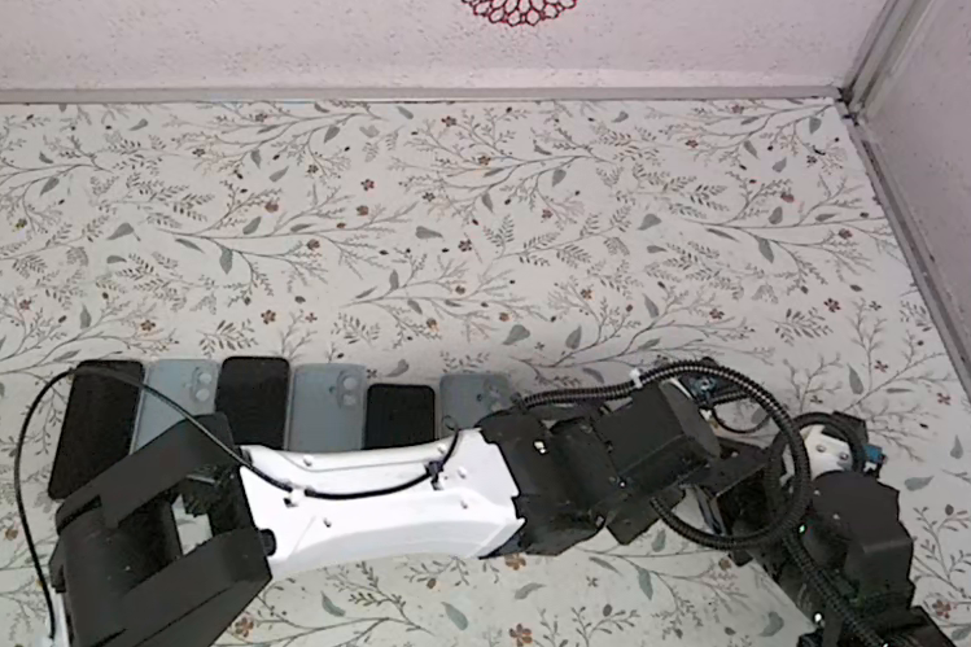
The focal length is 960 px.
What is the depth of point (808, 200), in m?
1.13
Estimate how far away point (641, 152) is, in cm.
118.4
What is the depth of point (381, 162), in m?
1.18
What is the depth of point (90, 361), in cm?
99.5
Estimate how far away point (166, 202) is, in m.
1.13
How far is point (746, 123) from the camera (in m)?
1.21
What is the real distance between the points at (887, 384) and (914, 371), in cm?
3.3
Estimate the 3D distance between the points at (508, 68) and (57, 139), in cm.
58.2
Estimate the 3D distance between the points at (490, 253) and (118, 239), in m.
0.42
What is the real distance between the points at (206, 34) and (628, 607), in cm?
79.3
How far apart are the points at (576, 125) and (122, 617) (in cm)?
88.1
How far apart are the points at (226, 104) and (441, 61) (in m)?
0.28
